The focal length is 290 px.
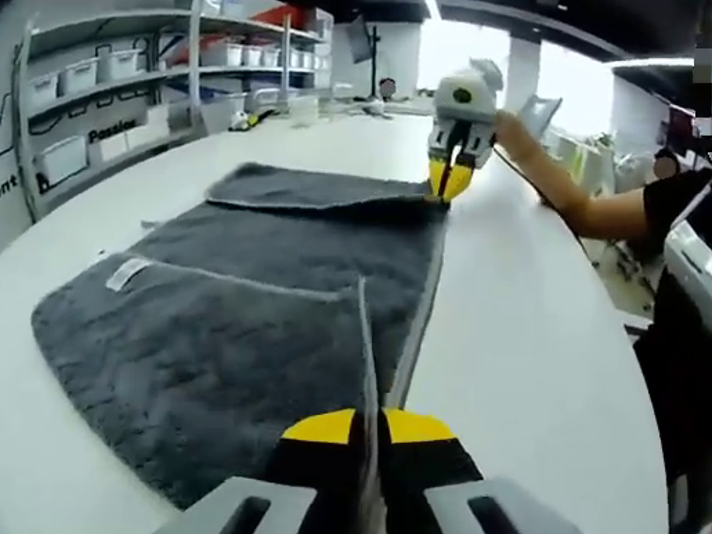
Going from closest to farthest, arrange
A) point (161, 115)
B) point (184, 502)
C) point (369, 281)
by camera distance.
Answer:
point (184, 502) < point (369, 281) < point (161, 115)

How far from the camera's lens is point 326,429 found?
3.58 inches

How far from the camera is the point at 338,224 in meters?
0.30

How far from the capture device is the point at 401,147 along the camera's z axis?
2.304 ft

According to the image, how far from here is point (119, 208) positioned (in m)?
0.40

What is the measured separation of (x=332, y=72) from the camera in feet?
15.47

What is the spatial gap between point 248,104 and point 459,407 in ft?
11.04

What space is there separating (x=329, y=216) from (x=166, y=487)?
28.9 centimetres

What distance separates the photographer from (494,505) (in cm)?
4.7

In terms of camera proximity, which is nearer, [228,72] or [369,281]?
[369,281]

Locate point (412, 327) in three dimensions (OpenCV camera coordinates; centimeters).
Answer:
(3.7, 3.9, 18.6)

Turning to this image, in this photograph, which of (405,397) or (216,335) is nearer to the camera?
(405,397)

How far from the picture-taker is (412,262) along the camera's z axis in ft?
0.82

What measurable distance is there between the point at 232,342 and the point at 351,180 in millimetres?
321

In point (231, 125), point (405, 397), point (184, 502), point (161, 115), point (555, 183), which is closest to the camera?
point (184, 502)

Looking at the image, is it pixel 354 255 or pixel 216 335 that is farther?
pixel 354 255

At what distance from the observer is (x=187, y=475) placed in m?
0.10

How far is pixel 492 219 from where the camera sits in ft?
1.14

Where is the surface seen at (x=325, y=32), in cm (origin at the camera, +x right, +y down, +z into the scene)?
(-54.8, -392.7, 373.5)

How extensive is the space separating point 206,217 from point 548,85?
6084 mm

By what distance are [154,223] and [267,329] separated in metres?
0.28

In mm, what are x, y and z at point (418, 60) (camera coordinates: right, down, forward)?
(1146, -4010, 4552)

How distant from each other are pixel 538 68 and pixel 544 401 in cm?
638.2
